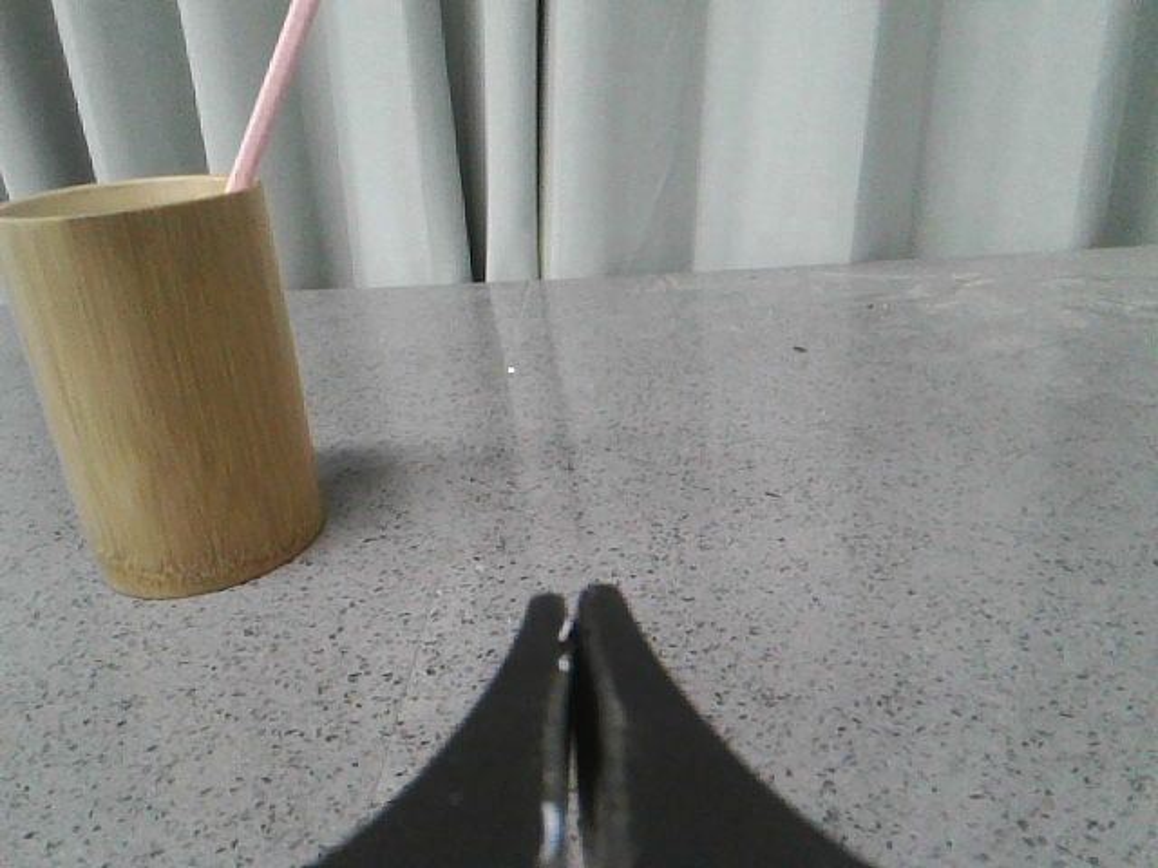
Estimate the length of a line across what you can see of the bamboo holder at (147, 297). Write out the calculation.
Physical size ≈ 14.8 cm
Opposite edges: (122, 183), (205, 590)
Apparent size = √((205 − 122)² + (590 − 183)²) = 415 px
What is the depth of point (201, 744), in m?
0.238
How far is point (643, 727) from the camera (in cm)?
7.9
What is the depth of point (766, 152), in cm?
66.5
